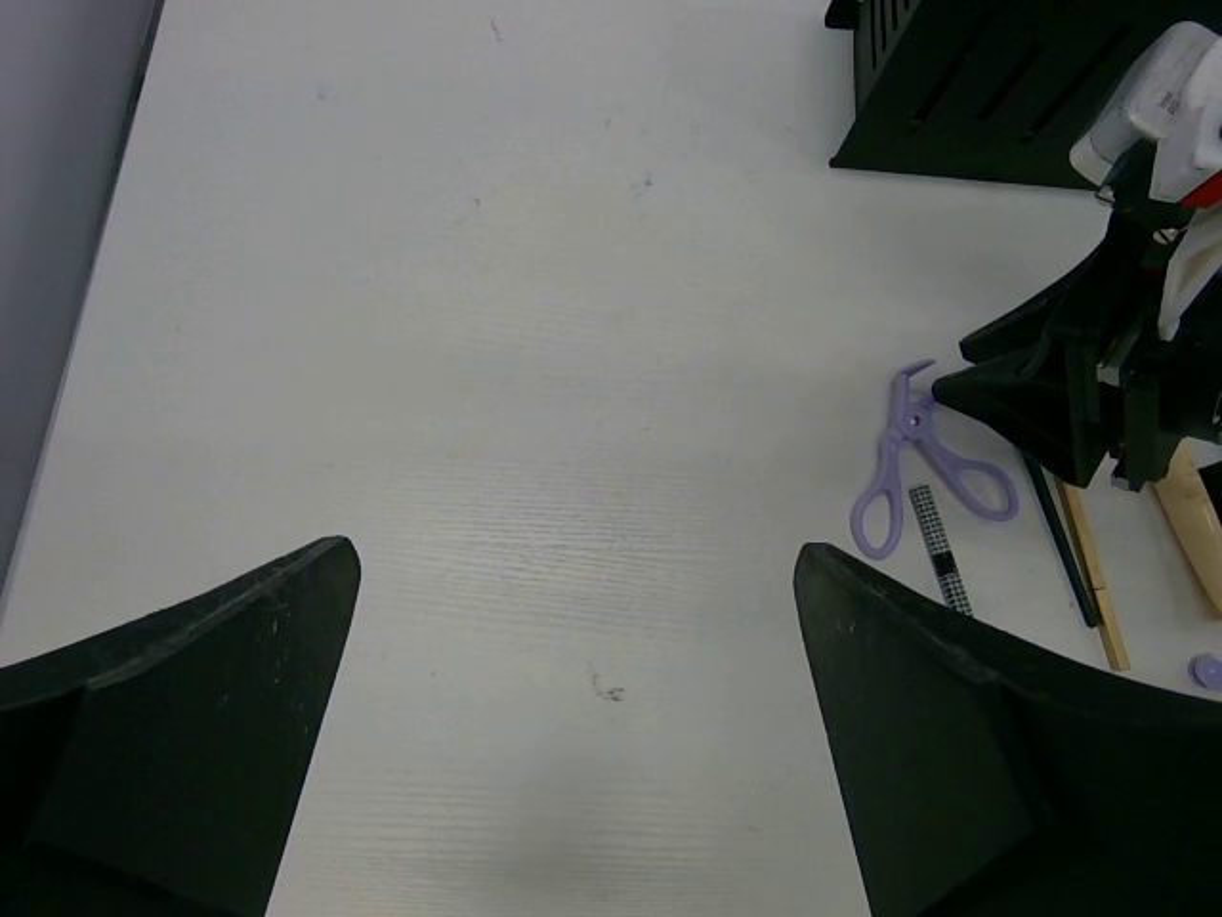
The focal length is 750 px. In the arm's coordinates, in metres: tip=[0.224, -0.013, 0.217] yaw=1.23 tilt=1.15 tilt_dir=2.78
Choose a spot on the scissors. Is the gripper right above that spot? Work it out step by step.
Scissors: at (909, 425)
Going straight down, the gripper lands at: (563, 624)
Error right in the picture ≈ 0.178 m
Error up in the picture ≈ 0.103 m
Picture right, in the arm's axes = (cos(yaw), sin(yaw)) = (cos(1.23), sin(1.23)) = (0.334, 0.942)
Picture up, in the arm's axes = (-sin(yaw), cos(yaw)) = (-0.942, 0.334)
Move = error right × picture right + error up × picture up = 0.178 × (0.334, 0.942) + 0.103 × (-0.942, 0.334) = (-0.038, 0.202) m
New position = tip + move = (0.224, -0.013) + (-0.038, 0.202) = (0.186, 0.189) m
Distance to move = √((-0.038)² + 0.202²) = 0.206 m
Lined up (within 0.02 m)? 0.206 ≥ 0.02, so no
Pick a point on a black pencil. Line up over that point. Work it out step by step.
Black pencil: at (1083, 597)
Going straight down, the gripper lands at: (563, 624)
Error right in the picture ≈ 0.259 m
Error up in the picture ≈ 0.015 m
Picture right, in the arm's axes = (cos(yaw), sin(yaw)) = (cos(1.23), sin(1.23)) = (0.334, 0.942)
Picture up, in the arm's axes = (-sin(yaw), cos(yaw)) = (-0.942, 0.334)
Move = error right × picture right + error up × picture up = 0.259 × (0.334, 0.942) + 0.015 × (-0.942, 0.334) = (0.072, 0.249) m
New position = tip + move = (0.224, -0.013) + (0.072, 0.249) = (0.296, 0.236) m
Distance to move = √(0.072² + 0.249²) = 0.259 m
Already lined up (within 0.02 m)? 0.259 ≥ 0.02, so no
